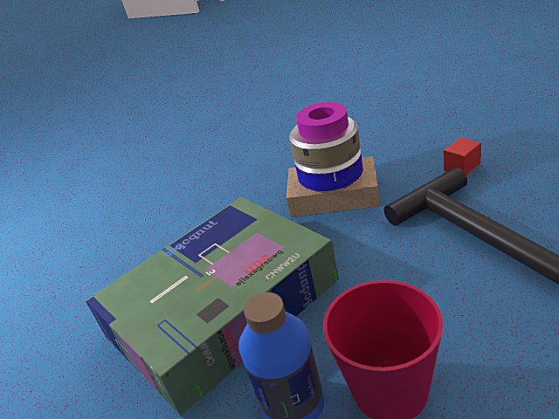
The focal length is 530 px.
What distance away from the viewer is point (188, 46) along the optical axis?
1.391 meters

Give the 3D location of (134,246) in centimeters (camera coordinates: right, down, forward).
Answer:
(-19.2, 4.9, 71.0)

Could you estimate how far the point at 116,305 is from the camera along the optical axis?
0.533m

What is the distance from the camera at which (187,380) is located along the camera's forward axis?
0.472m

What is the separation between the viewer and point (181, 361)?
0.460 metres

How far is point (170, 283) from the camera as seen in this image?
0.544 m

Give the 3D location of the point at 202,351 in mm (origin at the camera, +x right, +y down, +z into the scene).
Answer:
(-68, 126, 473)

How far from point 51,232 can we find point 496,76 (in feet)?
2.476

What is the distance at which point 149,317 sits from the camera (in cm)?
51.0

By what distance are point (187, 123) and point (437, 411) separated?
0.716m

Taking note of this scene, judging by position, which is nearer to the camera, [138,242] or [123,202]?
[138,242]

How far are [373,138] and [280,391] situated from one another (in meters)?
0.494

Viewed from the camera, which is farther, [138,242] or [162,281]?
[138,242]

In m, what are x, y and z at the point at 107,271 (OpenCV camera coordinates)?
(-0.218, 0.078, 0.679)

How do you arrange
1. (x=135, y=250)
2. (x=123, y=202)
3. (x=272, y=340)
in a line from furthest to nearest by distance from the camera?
(x=123, y=202) → (x=135, y=250) → (x=272, y=340)

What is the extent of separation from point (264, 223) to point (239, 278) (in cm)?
8.6

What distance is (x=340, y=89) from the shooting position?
0.986 meters

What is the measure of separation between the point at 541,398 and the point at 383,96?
0.609m

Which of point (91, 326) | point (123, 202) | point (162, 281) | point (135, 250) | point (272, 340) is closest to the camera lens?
point (272, 340)

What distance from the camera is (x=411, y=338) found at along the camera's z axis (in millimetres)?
456

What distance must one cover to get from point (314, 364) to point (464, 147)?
0.387 metres

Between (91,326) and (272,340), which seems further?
(91,326)

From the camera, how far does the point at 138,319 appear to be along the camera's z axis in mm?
510
